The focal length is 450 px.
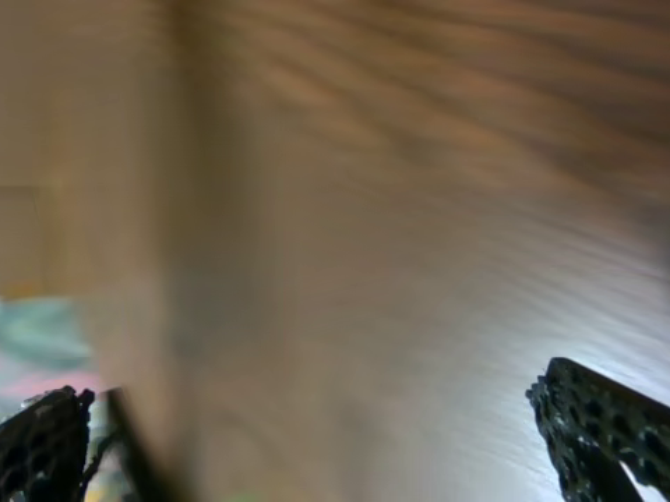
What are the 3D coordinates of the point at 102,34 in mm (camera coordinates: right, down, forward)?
(-229, -215, 425)

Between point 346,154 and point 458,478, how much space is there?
0.423 feet

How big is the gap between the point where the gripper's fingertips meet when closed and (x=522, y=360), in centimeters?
8.0

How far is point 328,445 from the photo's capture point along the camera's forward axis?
8.63 inches

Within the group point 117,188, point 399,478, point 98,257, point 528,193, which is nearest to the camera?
point 528,193

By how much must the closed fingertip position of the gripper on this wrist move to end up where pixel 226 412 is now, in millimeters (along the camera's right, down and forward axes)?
(-65, 75, 207)

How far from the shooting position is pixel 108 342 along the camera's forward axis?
537mm

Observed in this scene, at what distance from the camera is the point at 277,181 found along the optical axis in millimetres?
227

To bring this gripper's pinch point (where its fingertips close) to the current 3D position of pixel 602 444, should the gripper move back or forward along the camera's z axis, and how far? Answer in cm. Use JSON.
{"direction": "back", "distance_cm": 1.9}

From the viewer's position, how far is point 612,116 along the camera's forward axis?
4.61 inches

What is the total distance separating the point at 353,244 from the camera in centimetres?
19.1

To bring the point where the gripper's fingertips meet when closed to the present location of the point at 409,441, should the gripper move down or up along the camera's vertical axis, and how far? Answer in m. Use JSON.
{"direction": "down", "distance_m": 0.040}

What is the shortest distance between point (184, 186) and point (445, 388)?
22.9cm

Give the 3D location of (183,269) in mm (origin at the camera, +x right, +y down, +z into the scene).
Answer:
(-114, 14, 332)

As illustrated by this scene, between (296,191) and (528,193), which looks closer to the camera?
(528,193)

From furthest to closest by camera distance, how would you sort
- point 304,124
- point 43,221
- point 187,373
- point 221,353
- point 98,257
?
point 43,221, point 98,257, point 187,373, point 221,353, point 304,124

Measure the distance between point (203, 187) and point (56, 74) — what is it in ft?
1.59

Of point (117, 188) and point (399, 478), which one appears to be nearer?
point (399, 478)

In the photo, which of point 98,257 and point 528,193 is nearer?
point 528,193

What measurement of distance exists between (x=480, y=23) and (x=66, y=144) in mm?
631

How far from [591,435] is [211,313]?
0.26 m

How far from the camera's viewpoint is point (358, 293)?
19.2cm

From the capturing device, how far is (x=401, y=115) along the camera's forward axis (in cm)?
16.5

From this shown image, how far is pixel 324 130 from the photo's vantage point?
0.20m

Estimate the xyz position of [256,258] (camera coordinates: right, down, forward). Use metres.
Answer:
(-0.044, 0.004, 0.251)

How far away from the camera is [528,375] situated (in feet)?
0.46

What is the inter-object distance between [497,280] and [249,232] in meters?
0.15
